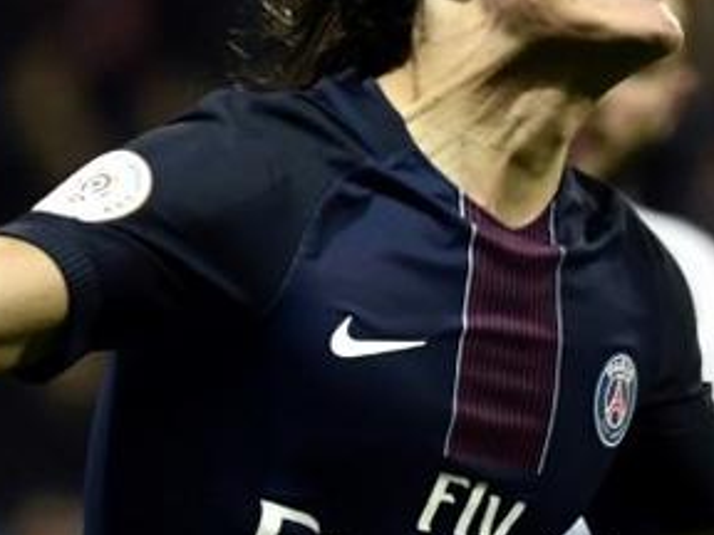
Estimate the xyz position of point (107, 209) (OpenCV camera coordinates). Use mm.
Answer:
(-289, -68, 9117)

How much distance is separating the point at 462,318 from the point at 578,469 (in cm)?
34

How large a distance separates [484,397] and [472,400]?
0.12ft

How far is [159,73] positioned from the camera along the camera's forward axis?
2570 centimetres

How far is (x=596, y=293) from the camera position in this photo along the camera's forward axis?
10126mm

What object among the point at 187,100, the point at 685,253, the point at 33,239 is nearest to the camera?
the point at 33,239

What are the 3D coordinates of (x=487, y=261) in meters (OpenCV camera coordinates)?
(0.16, -0.01, 9.88)

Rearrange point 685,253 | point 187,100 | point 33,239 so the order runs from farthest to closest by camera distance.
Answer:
point 187,100 → point 685,253 → point 33,239

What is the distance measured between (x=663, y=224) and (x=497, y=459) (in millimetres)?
4307

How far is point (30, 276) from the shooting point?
8828mm

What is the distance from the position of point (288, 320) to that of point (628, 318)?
2.75 feet

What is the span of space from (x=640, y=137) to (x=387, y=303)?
407cm

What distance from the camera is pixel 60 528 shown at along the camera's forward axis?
22.4m

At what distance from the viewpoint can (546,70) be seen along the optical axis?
1006 centimetres

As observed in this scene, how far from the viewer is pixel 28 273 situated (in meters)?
8.83

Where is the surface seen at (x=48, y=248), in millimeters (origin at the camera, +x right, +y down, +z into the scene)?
(-351, -21, 8945)

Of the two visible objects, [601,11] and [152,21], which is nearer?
[601,11]

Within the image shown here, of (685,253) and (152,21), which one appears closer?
(685,253)

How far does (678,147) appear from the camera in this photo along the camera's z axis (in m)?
24.9

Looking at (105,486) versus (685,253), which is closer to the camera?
(105,486)

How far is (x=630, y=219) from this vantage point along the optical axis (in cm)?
1052

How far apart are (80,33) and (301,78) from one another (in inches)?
608

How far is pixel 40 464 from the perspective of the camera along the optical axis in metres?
22.7
